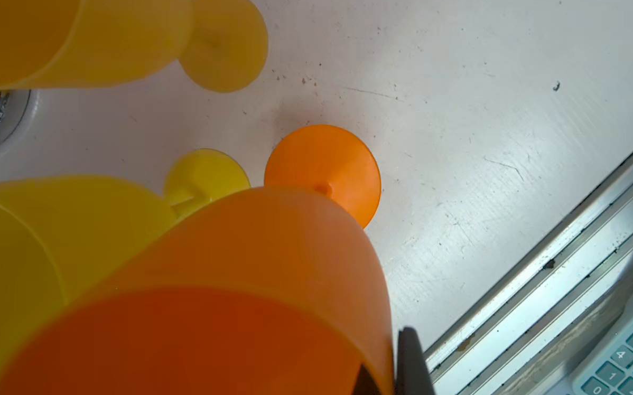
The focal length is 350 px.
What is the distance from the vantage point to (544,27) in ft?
0.74

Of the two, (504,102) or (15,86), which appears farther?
(504,102)

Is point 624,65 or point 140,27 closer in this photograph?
point 140,27

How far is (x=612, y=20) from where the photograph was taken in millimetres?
214

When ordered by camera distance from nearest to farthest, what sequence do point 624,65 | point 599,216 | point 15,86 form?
point 15,86
point 624,65
point 599,216

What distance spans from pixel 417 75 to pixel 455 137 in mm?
54

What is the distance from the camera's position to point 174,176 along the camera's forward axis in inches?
12.67

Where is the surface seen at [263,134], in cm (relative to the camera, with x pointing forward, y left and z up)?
(29.8, 4.0, 4.9)

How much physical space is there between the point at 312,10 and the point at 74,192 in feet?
0.62

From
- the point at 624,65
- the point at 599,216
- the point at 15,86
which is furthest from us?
the point at 599,216

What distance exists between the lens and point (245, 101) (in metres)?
0.29

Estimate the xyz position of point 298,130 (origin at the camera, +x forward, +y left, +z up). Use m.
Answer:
(0.273, 0.012, 0.049)

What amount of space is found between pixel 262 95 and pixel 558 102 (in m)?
0.23

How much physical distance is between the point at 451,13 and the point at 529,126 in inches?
3.99

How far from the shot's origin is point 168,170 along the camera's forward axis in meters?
0.32

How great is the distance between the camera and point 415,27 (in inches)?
9.84

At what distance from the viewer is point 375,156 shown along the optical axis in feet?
0.92

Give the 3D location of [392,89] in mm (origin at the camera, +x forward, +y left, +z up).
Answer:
(265, -61, 79)

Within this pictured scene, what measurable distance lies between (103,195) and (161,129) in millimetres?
149

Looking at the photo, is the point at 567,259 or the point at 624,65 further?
the point at 567,259

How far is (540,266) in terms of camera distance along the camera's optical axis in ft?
0.87

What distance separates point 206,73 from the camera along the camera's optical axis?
0.972 ft
